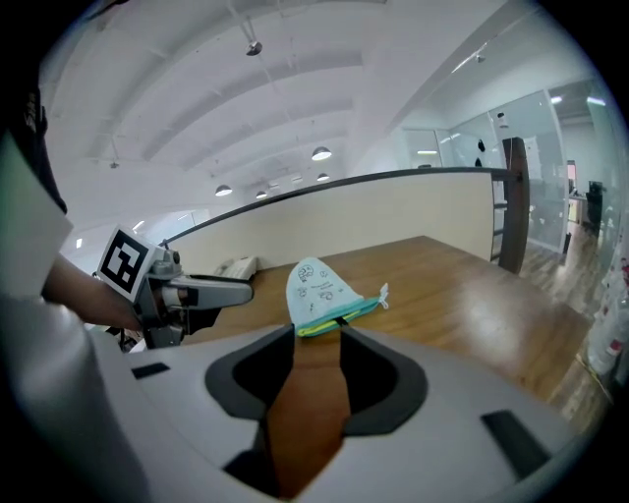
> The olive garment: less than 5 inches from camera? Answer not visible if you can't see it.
not visible
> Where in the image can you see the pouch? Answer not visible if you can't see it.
(322,298)
